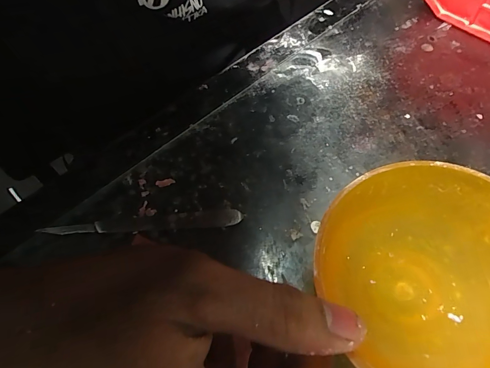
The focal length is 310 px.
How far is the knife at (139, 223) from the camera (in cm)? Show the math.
Opposite edges: (38, 229), (242, 217)
True size parallel to the image plane ≈ 14.2 cm
Size in the image = √((242 - 38)² + (229 - 217)²) = 204 px
Distance from the camera = focal length · true size / size in the image = 310 · 14.2 / 204 = 21.6 cm
